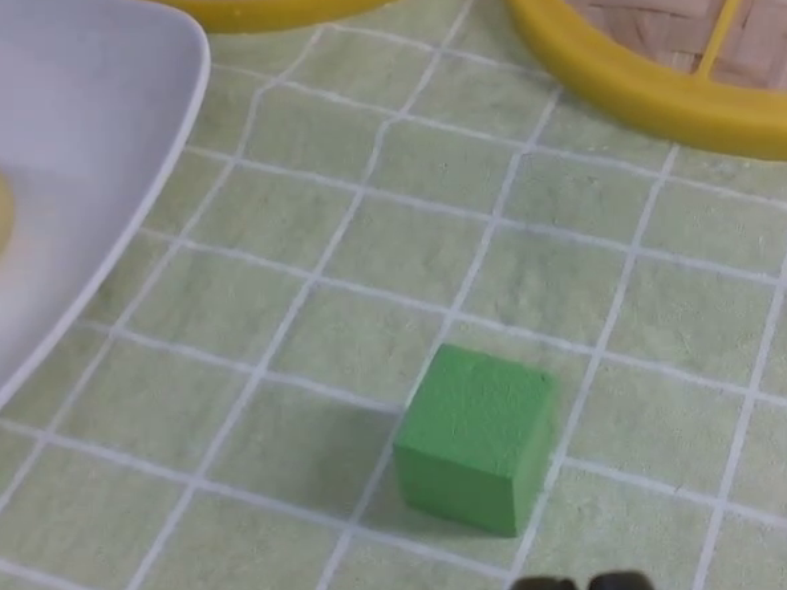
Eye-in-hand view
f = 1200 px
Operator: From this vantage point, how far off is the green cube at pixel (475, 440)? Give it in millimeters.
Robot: 317 millimeters
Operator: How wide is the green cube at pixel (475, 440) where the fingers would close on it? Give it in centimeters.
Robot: 4.4 centimeters
